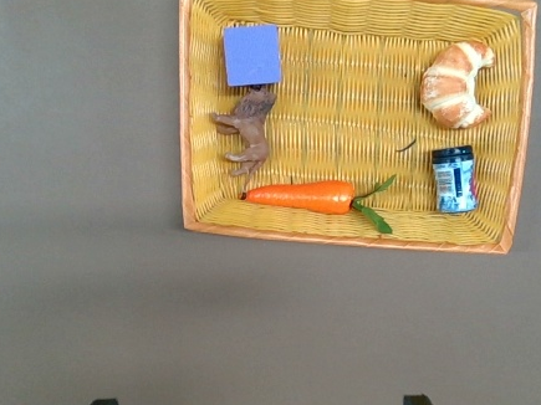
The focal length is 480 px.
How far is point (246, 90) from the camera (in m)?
0.590
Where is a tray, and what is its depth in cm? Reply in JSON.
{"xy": [342, 91], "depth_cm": 59.6}
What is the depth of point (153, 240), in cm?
63.1
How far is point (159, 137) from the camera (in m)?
0.609
